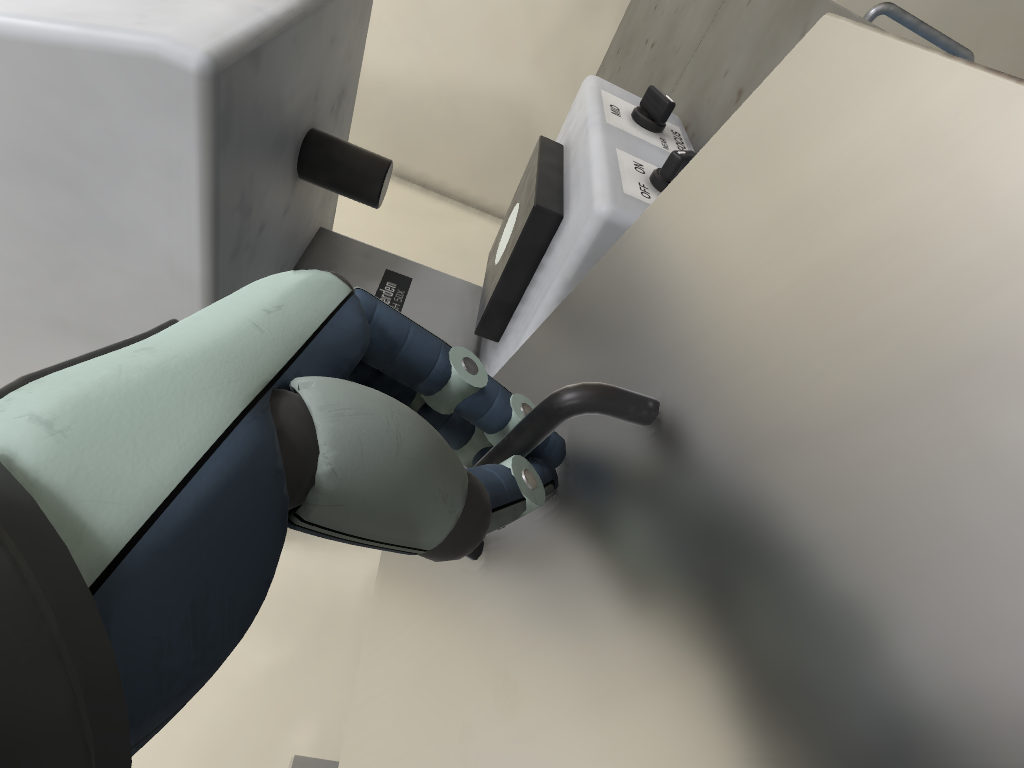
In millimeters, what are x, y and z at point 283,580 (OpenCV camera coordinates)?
(-263, 226, 615)

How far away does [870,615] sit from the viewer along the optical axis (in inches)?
2.94

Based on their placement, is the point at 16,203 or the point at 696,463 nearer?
the point at 696,463

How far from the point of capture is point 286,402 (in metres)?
0.078

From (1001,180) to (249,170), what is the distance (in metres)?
0.372

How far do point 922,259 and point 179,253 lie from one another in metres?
0.371

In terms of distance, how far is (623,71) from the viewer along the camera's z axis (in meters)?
0.846

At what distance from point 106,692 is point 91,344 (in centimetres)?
44.7

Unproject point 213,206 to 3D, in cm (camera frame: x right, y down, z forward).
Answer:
(-17.5, -10.4, 31.3)

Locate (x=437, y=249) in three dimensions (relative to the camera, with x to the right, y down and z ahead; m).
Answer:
(-0.162, -0.293, 1.160)

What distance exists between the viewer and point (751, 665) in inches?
3.36

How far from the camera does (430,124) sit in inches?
47.30

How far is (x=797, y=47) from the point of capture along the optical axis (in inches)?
5.96

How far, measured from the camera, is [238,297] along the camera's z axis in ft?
0.309

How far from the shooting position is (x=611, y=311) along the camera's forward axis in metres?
0.174

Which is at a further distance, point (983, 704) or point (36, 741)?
point (983, 704)

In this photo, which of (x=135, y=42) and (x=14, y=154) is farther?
(x=14, y=154)

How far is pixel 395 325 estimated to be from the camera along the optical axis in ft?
0.408

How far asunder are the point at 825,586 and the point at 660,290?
0.094 m

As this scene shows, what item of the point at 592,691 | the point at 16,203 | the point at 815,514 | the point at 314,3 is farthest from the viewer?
the point at 314,3

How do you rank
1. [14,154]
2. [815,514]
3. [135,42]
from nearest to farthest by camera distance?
[815,514]
[135,42]
[14,154]

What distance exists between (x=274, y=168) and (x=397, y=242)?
0.748 metres
